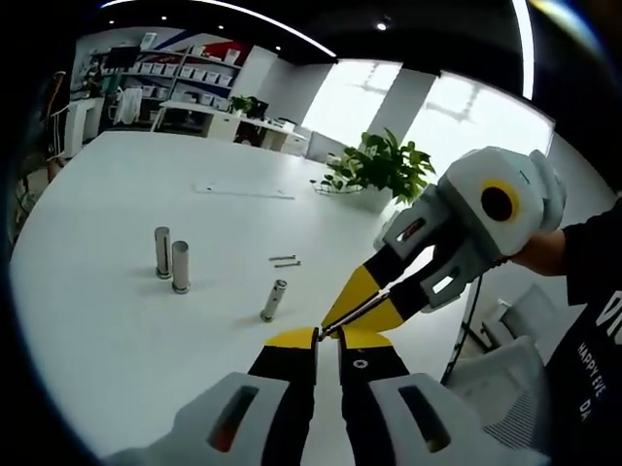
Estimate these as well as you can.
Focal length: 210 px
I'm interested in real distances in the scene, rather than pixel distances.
The distance from point (190, 338) to point (462, 278) is 0.251 metres.
Measured point to point, point (437, 264) and point (172, 336) are 0.251 metres apart.
The scene depth at point (281, 149) is 3.131 metres.
Between point (462, 278) and point (349, 79), the nearer to the camera turns out to be point (462, 278).
